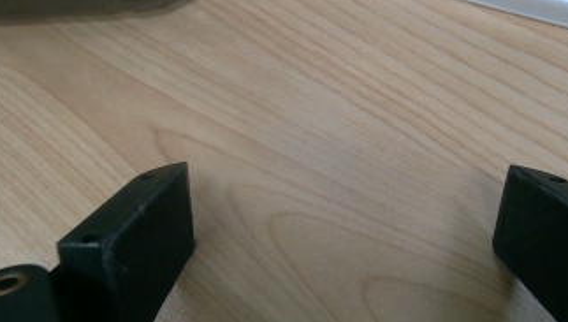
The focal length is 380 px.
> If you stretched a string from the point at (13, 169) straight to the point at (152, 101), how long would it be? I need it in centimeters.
4.4 cm
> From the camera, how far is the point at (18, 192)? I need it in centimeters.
11.2 cm
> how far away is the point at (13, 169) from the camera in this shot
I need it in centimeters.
11.6 cm
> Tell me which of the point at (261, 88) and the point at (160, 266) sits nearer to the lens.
the point at (160, 266)
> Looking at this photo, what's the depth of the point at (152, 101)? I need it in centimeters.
12.6 cm
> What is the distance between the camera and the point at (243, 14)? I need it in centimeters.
14.3 cm
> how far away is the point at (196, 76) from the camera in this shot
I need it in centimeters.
13.0 cm
